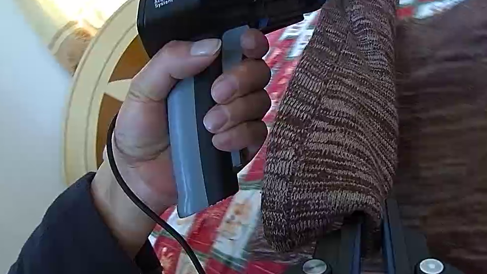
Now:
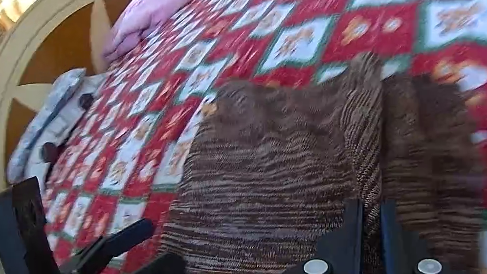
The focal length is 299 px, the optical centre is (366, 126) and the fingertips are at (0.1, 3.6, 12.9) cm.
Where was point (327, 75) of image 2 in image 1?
[425, 8]
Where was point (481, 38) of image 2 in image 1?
out of view
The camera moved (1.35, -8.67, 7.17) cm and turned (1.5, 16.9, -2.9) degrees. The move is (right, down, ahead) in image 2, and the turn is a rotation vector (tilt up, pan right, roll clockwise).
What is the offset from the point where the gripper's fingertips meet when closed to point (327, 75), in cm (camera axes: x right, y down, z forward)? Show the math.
Match in image 1: (425, 8)
Lens distortion: too large to triangulate
Depth by eye ≈ 28.8 cm
Right of the camera ≈ -3.8 cm
Down from the camera ≈ -5.1 cm
From the fingertips = (right, down, depth) - fingertips = (-3.8, -5.1, 28.8) - (0.1, 3.6, 12.9) = (-3.9, -8.7, 15.9) cm
Would the fingertips close on that exact spot? no
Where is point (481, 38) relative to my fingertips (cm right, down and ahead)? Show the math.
Match in image 1: out of view, so can't triangulate
Depth by eye ≈ 25.3 cm
Right of the camera ≈ 10.7 cm
Down from the camera ≈ -8.2 cm
From the fingertips = (right, down, depth) - fingertips = (10.7, -8.2, 25.3) - (0.1, 3.6, 12.9) = (10.6, -11.8, 12.4) cm
Would the fingertips close on that exact spot? no
